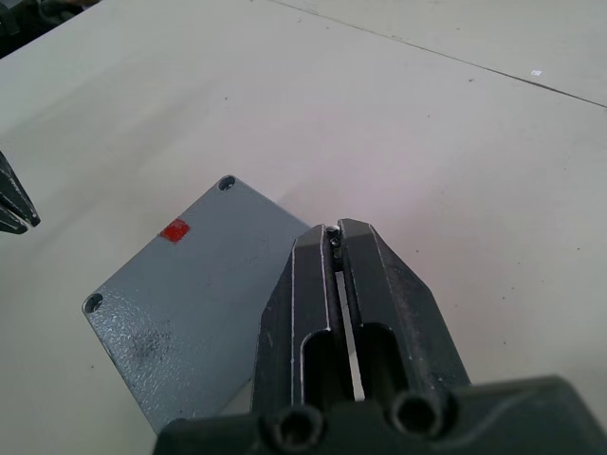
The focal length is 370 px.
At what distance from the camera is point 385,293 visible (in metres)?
0.067

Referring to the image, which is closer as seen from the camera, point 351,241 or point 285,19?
point 351,241

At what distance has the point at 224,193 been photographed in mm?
145

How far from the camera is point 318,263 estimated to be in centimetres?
8.2

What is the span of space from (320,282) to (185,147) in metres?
0.231

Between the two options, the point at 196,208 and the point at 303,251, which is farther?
the point at 196,208

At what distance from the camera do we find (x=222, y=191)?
0.146m

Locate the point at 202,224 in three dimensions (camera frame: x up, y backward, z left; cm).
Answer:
(0.0, -13.8, 3.7)

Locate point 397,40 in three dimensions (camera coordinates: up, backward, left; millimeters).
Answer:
(151, -305, -79)

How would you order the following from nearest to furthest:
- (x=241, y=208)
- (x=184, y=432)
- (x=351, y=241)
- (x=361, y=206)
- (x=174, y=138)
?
(x=184, y=432), (x=351, y=241), (x=241, y=208), (x=361, y=206), (x=174, y=138)

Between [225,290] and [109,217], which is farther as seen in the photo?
[109,217]

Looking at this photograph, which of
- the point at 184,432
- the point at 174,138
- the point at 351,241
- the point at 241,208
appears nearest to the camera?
the point at 184,432

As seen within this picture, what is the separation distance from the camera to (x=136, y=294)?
0.126 metres

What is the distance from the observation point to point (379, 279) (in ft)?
0.229

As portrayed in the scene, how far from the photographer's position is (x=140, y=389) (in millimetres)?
106

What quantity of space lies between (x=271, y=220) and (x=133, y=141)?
0.684 feet

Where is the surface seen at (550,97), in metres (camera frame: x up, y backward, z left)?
(0.079, -0.231, -0.156)

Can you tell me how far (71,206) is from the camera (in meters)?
0.255

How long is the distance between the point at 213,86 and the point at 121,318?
9.80 inches

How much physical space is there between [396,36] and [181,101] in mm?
189

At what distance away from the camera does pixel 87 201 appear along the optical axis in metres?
0.256

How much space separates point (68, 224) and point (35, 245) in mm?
23

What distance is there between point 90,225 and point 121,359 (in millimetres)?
159
